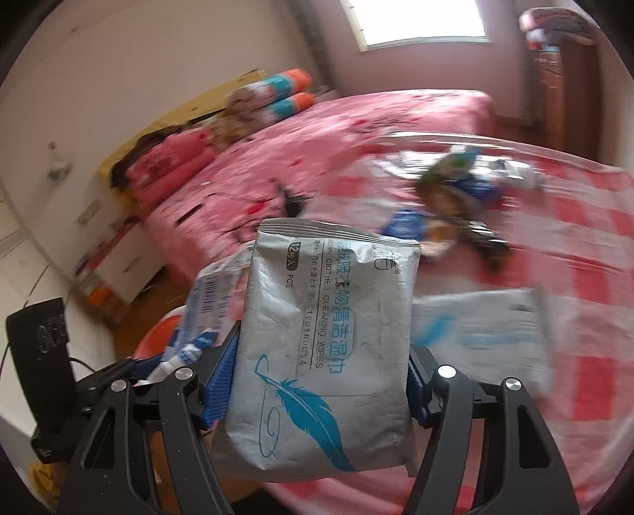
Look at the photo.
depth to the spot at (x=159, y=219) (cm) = 108
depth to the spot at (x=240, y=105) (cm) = 162
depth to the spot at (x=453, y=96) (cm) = 95
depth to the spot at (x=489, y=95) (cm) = 149
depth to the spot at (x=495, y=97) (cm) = 146
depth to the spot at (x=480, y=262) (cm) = 20
